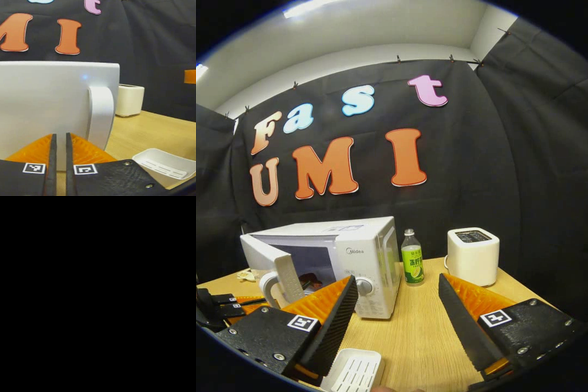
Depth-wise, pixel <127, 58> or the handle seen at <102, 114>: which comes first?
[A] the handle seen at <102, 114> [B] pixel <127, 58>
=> A
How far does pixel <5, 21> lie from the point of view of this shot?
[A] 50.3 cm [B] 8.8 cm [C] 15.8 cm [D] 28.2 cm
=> A
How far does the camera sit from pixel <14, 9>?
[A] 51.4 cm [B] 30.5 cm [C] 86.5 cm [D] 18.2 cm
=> A
